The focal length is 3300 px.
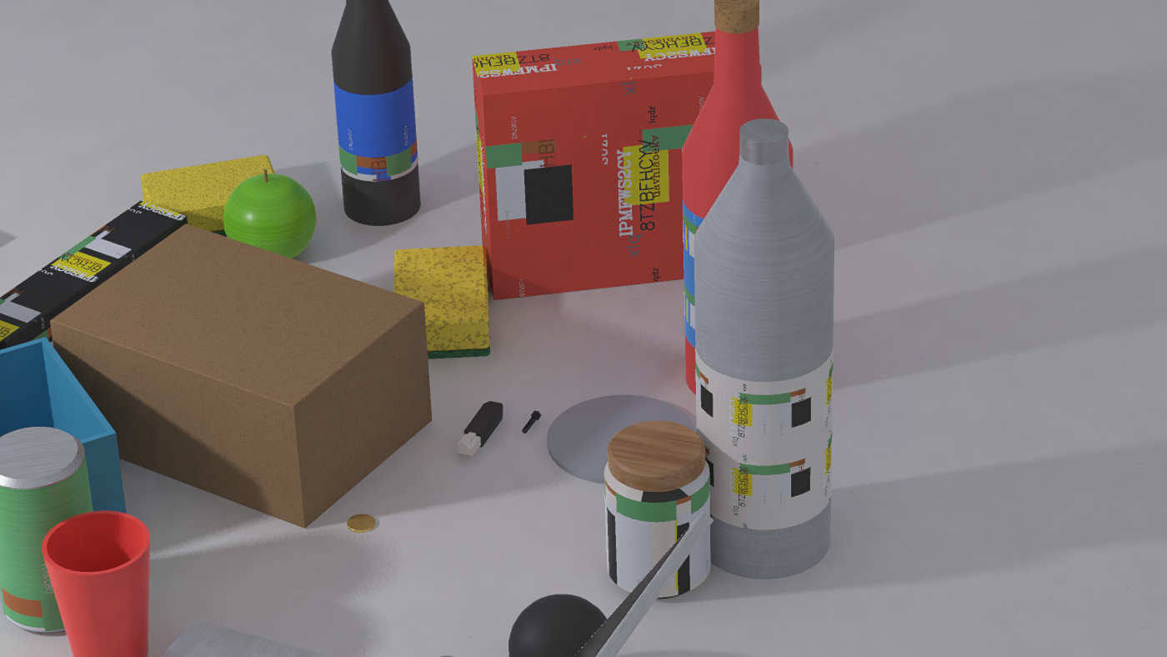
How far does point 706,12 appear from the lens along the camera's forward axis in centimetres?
282.8

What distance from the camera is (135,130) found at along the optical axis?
268.5 centimetres

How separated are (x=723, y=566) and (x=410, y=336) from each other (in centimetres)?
27.8

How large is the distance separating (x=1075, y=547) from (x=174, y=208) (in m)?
0.761

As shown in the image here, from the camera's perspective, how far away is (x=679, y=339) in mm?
2399

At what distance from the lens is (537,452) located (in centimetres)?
228.4

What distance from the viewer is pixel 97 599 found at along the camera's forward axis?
2046 millimetres

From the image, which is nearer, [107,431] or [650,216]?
[107,431]

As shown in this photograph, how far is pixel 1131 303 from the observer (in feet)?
7.942

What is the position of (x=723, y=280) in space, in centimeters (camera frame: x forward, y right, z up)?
(204.1, 8.6, 3.0)

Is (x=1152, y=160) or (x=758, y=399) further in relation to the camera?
(x=1152, y=160)

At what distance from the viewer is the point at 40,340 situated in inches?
89.12

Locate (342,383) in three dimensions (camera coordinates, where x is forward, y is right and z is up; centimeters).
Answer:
(220.5, -16.1, -3.6)

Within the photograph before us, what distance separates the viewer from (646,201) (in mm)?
2425

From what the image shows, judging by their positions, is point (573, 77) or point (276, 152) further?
point (276, 152)

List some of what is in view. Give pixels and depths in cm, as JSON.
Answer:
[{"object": "box", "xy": [586, 161], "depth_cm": 239.9}, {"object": "bolt", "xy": [531, 421], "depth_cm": 230.8}]

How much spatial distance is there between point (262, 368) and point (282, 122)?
20.73 inches

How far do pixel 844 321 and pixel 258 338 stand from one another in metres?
0.449
